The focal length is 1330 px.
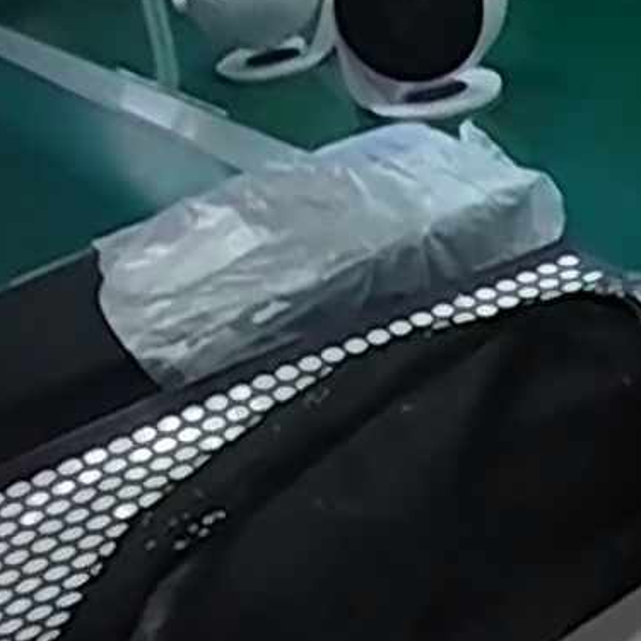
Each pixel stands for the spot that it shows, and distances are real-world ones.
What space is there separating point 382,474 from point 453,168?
0.300 metres

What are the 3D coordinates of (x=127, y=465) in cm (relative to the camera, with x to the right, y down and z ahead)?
(-8.1, 6.1, 56.1)

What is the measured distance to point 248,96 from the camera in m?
1.098

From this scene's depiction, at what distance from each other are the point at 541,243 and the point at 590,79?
0.424m

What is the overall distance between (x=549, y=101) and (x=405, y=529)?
2.131ft

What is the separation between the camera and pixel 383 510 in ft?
1.257

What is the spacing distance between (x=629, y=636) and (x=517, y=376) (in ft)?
0.300

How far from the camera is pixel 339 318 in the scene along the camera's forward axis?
0.609m

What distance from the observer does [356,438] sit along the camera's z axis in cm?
39.4

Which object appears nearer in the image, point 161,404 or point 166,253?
point 161,404

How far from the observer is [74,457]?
565 millimetres

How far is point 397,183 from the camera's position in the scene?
66.0cm

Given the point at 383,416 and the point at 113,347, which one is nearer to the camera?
the point at 383,416

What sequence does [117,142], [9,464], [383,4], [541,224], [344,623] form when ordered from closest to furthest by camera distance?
[344,623] < [9,464] < [541,224] < [383,4] < [117,142]

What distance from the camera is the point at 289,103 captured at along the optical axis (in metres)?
1.108

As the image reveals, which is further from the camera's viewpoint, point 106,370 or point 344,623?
point 106,370

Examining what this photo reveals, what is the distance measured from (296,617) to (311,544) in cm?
2.1

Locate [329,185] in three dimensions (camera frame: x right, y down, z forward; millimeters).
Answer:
(5, -68, 685)

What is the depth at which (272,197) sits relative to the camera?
2.270 ft

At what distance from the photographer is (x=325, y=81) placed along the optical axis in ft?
3.616

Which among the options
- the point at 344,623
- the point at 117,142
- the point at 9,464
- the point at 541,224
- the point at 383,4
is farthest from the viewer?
the point at 117,142

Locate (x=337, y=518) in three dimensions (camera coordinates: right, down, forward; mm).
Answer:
(5, 56, 377)

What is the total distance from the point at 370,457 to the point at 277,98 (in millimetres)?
748
